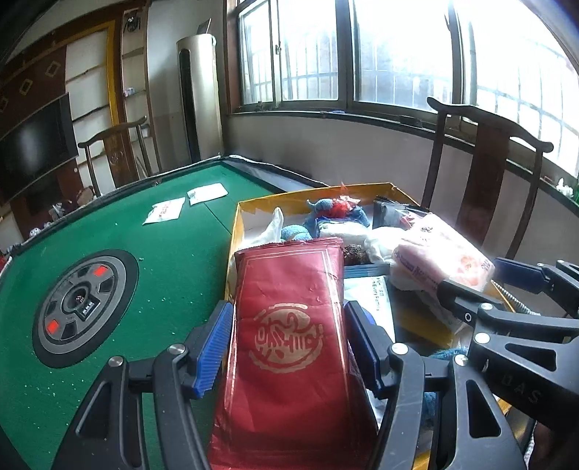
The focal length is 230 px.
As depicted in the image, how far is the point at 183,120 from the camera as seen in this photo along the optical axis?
174.1cm

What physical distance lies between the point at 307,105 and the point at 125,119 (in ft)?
5.579

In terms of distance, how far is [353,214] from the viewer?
275 mm

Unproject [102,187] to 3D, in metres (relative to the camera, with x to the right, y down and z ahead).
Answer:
(-1.932, -0.520, 1.702)

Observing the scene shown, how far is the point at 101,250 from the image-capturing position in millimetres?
295

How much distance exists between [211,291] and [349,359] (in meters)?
0.179

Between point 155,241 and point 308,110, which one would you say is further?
point 308,110

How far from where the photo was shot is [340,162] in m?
1.123

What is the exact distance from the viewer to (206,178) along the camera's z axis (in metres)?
0.540

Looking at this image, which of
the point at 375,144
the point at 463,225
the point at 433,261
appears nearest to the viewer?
the point at 433,261

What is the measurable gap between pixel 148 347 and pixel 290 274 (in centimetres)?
16.0

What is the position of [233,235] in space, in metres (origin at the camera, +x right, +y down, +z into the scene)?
(-0.060, 0.000, 0.235)

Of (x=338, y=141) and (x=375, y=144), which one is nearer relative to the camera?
(x=375, y=144)

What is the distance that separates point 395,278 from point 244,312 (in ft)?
0.378

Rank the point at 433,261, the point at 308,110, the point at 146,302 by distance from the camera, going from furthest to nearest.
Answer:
the point at 308,110, the point at 146,302, the point at 433,261

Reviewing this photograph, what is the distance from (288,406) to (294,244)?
97mm

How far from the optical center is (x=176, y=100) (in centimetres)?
169.4

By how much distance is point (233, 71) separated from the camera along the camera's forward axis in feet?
5.513

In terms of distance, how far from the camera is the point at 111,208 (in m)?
0.450

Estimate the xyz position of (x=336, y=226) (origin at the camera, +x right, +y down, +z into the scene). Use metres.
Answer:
(0.046, -0.008, 0.214)

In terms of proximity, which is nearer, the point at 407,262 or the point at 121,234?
the point at 407,262

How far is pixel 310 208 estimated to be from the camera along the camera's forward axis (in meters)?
0.296

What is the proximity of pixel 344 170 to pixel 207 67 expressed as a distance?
1548mm
